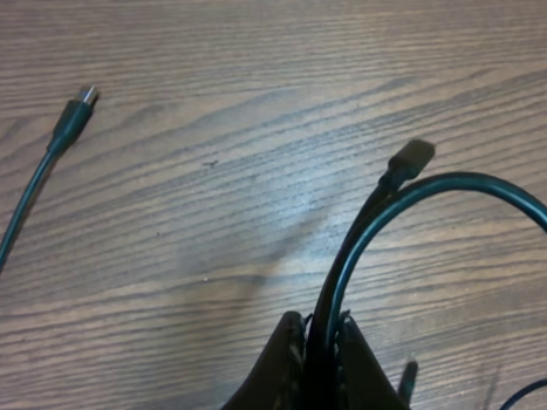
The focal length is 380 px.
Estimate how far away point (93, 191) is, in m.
0.248
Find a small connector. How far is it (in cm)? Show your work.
Location: (79, 110)
Edge pixels: (55, 153), (92, 85)
Size in pixels = √((92 − 55)² + (153 − 85)²) = 77 px
True size ≈ 5.2 cm
Distance = focal length × true size ÷ size in pixels = 380 × 5.2 ÷ 77 = 25.7 cm
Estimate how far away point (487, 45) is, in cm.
31.4
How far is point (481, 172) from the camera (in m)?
0.296
